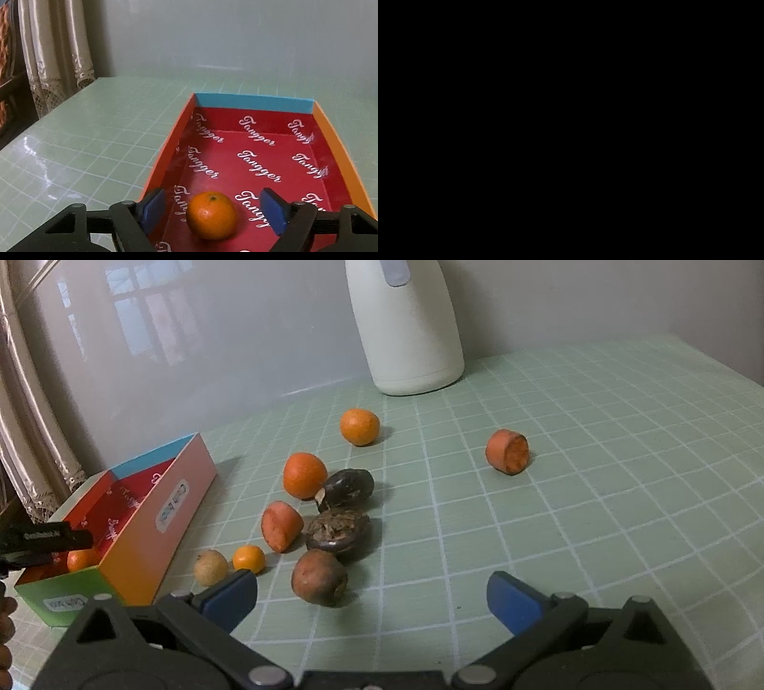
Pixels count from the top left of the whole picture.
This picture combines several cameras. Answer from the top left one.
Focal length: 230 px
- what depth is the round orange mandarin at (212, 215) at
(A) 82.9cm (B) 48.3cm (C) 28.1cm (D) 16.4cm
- D
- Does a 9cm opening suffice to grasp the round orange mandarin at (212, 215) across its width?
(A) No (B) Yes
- B
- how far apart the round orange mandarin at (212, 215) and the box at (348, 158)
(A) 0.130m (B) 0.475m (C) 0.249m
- A
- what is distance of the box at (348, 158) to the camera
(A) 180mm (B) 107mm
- A
